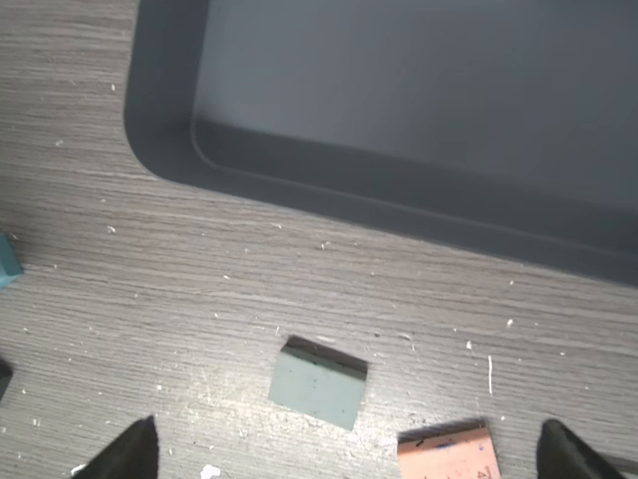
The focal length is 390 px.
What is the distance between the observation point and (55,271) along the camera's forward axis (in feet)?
0.785

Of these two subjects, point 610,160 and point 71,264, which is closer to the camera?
point 610,160

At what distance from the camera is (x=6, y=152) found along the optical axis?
0.790ft

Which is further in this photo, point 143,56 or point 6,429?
point 6,429

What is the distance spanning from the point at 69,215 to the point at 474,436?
0.238 metres

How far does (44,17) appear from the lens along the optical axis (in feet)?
0.745

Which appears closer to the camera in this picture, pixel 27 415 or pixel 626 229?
pixel 626 229

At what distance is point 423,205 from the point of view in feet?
0.596

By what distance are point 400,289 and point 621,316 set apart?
10.0 cm

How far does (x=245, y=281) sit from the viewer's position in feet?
0.691

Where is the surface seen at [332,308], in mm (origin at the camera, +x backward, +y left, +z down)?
(-200, -8, 32)

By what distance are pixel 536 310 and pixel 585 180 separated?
0.059 meters

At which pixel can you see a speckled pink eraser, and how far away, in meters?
(450, 464), 0.182 meters

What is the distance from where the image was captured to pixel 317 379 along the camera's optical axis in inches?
7.65

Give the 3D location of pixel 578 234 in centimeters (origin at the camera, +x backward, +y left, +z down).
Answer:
(-16.5, -11.7, -0.2)

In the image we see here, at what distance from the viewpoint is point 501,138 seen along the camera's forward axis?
0.557 feet

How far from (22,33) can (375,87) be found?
0.203 meters

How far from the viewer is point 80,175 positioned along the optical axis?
0.230 metres
